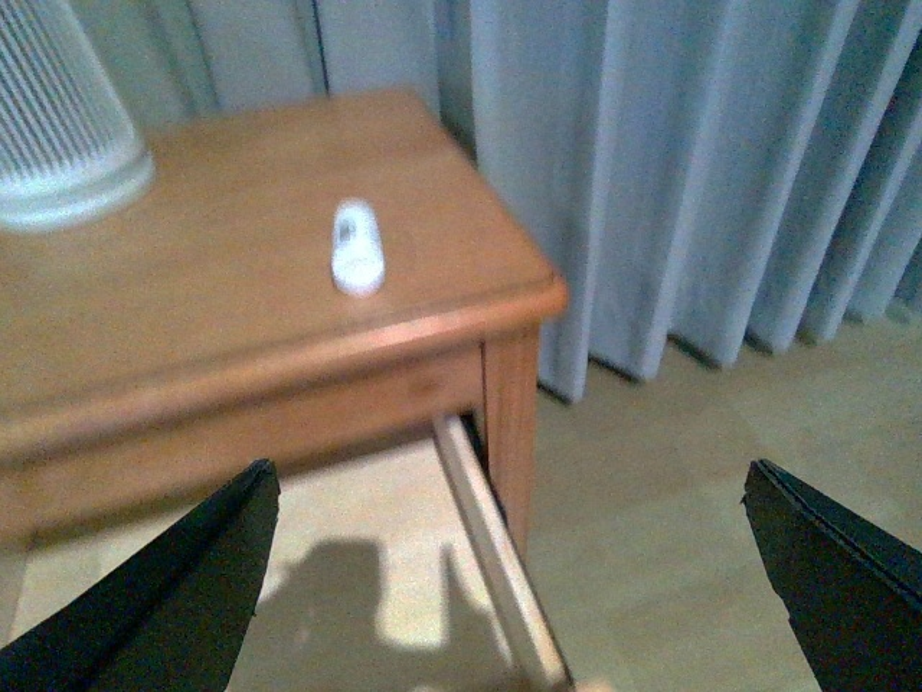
Right now, the drawer seen at [395, 587] is 36 centimetres from the gripper tips.
